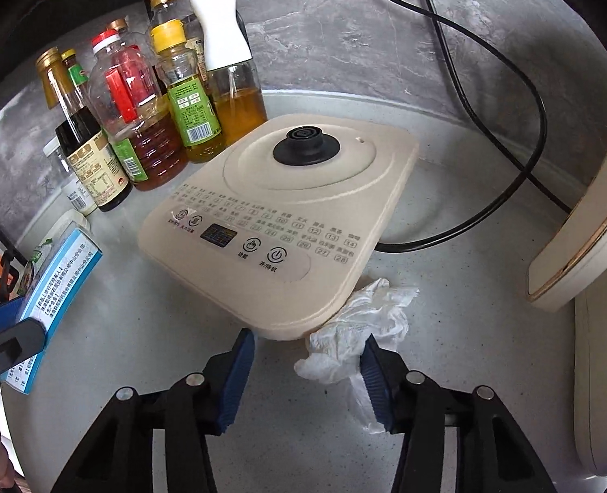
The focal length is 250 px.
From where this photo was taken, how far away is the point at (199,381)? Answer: 0.070 meters
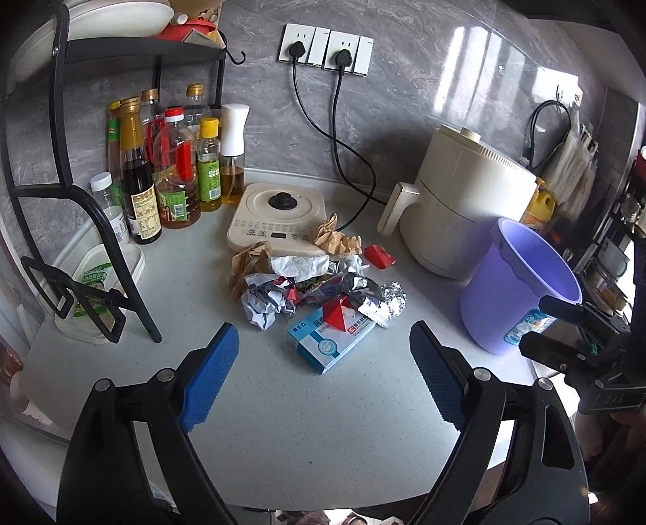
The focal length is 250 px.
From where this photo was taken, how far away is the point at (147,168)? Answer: 0.300 meters
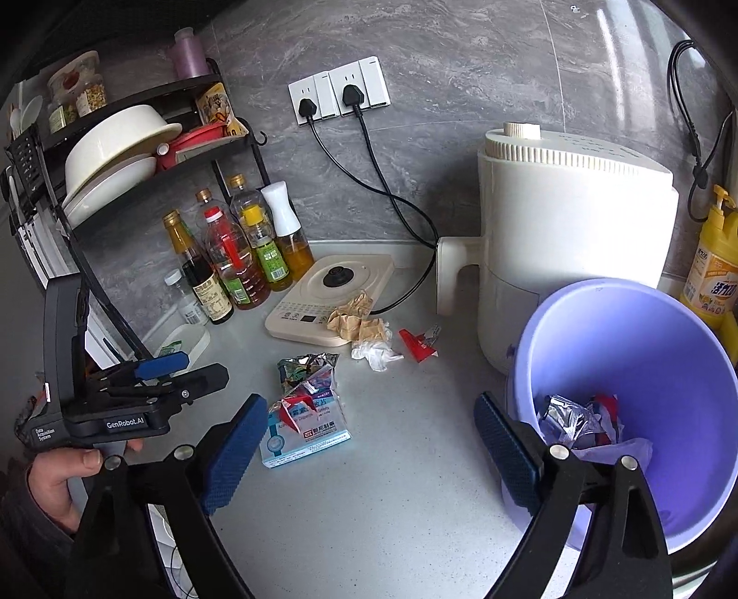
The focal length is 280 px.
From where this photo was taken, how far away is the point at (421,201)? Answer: 0.444 meters
